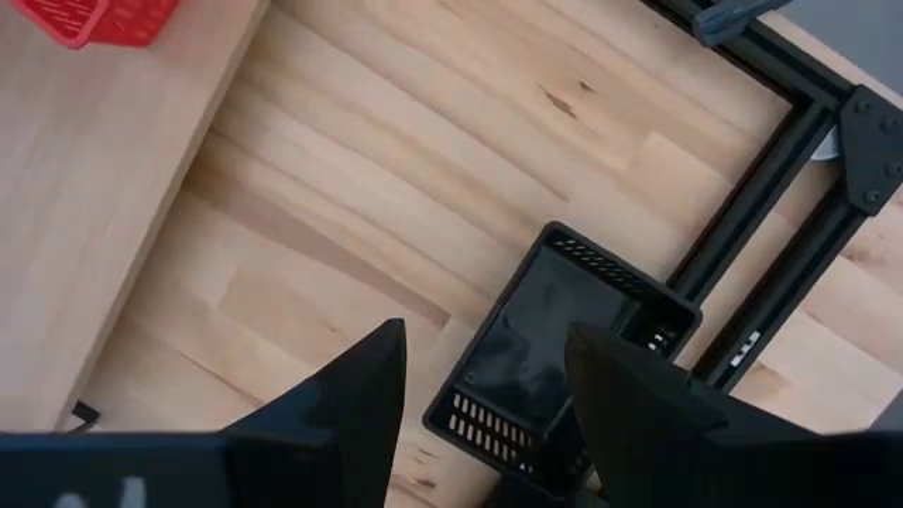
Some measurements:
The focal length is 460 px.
1. If the hand keeps moving straight where it points, how far until the fingertips are level with the black basket @ (500, 411)?
~18.5 centimetres.
2. What's the forward offset of the red basket @ (107, 21) from the fingertips along the tool axis?
~15.6 centimetres.
3. The gripper must shift which way to line up with the black basket @ (500, 411), left or right?
Right.
4. On the wrist camera, does the arm need to shift up or down to be pointed dead at the black basket @ (500, 411)?
Down.
5. What lateral offset separates the red basket @ (107, 21) from the gripper's fingertips?
18.0 centimetres to the left.
